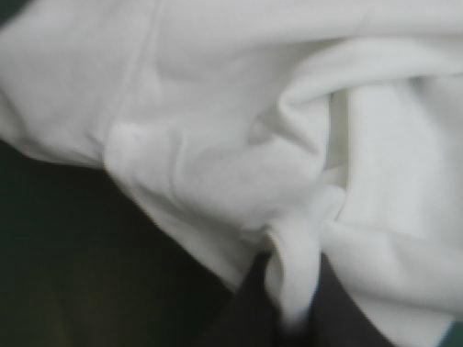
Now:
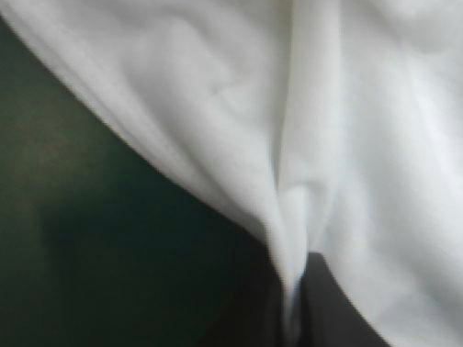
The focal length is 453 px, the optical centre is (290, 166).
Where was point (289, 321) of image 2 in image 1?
on the gripper
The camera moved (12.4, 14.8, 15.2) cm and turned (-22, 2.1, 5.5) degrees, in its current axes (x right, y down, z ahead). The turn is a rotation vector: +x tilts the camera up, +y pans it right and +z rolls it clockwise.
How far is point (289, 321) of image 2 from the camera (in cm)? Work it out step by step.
In image 1: it moves with the camera, so can't triangulate
Depth by eye ≈ 10.3 cm
